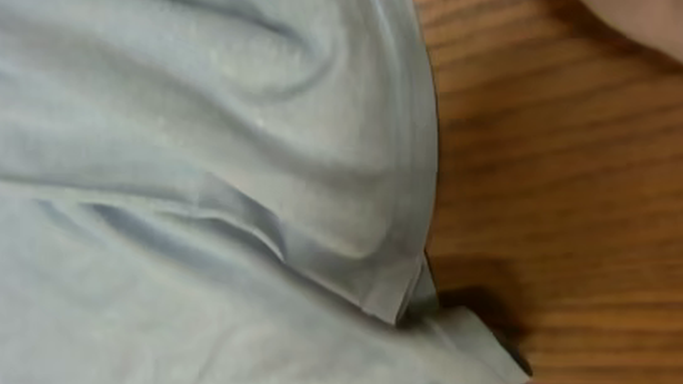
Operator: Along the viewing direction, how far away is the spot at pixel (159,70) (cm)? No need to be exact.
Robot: 22 cm, roughly.
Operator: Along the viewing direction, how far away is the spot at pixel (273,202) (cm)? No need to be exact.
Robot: I'd say 22 cm.
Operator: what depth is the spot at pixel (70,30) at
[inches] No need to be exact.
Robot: I'd say 9 in.
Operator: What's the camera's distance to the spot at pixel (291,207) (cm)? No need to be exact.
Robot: It's roughly 22 cm from the lens.
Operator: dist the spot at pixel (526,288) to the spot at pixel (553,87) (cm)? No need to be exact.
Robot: Roughly 8 cm.
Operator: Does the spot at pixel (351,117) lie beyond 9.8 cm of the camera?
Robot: yes
